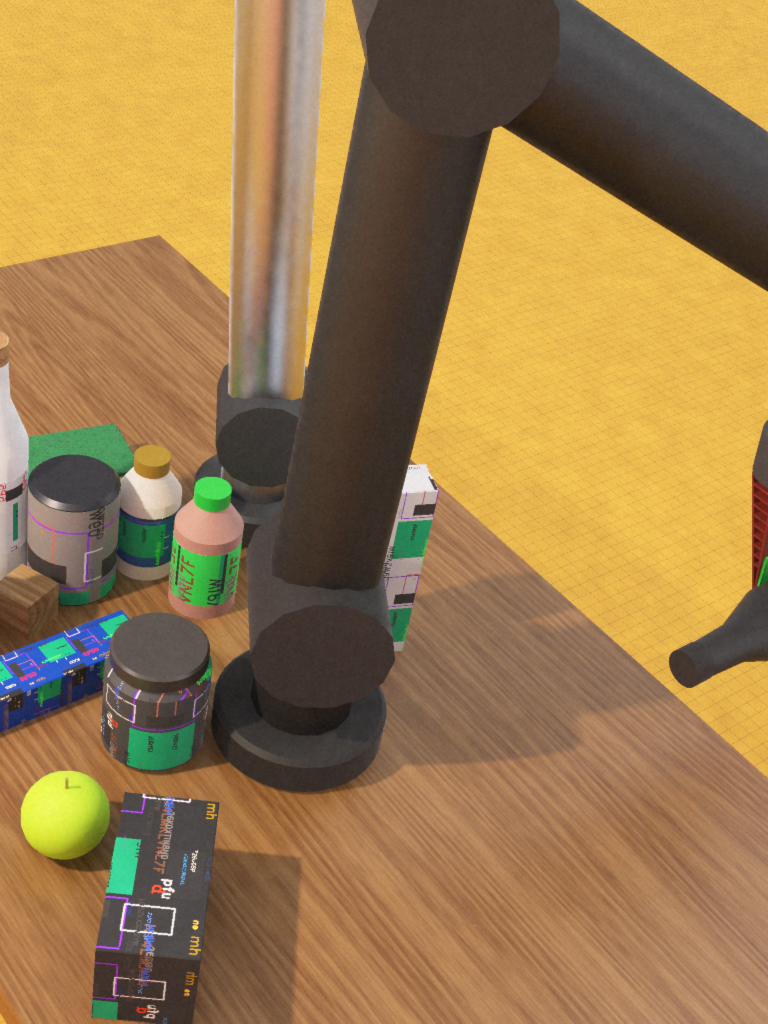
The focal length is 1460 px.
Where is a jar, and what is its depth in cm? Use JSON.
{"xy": [156, 691], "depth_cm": 104.4}
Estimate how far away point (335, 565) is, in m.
1.000
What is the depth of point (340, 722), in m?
1.117
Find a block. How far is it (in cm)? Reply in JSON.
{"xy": [27, 601], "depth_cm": 116.6}
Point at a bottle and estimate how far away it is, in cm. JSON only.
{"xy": [206, 552], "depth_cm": 119.1}
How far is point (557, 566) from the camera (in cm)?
255.5
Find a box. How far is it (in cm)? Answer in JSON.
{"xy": [155, 910], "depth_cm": 91.7}
